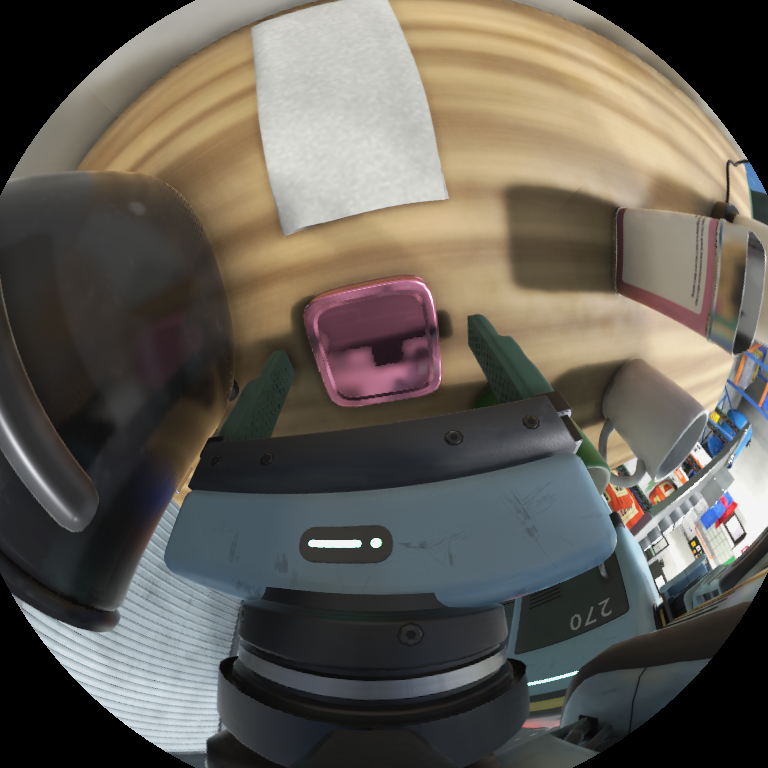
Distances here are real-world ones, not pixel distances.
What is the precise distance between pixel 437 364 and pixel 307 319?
0.082 metres

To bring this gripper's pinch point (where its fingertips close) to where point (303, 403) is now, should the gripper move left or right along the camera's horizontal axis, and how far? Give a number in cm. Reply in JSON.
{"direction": "left", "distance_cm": 5.7}

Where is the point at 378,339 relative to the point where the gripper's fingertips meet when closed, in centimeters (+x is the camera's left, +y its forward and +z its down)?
(-0.2, -0.3, -0.3)

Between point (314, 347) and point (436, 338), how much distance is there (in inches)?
2.85

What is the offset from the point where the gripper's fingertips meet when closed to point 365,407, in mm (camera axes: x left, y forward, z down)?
(9, 43, 41)

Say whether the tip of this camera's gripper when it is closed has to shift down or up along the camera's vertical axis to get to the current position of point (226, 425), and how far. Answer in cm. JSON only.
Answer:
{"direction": "down", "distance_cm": 4.2}

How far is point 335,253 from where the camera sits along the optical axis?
137mm

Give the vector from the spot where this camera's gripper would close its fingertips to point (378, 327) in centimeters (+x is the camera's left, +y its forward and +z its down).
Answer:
(-0.2, -0.7, -0.9)

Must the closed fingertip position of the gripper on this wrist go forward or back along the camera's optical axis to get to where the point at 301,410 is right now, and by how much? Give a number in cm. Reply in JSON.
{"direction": "forward", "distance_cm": 4.5}

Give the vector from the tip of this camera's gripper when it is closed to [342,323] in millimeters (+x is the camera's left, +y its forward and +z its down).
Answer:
(19, -8, -12)

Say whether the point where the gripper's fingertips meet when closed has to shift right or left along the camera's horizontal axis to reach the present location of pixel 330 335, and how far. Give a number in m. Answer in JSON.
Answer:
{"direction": "left", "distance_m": 0.026}

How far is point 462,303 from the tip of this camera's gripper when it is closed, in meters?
0.062

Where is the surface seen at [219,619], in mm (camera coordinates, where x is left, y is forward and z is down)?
(1470, 1261, 2104)

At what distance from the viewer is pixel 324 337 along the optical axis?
147 mm

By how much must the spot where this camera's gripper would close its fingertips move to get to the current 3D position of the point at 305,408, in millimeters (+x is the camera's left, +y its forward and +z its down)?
(57, 44, 42)

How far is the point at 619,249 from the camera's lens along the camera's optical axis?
11.5cm

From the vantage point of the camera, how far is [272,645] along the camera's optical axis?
0.074ft

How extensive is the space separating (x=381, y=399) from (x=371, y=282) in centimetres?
7.4

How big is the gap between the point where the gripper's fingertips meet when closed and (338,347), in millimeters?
22

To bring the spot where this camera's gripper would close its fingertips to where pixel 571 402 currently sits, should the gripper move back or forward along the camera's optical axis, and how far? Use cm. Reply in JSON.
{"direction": "forward", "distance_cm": 4.2}
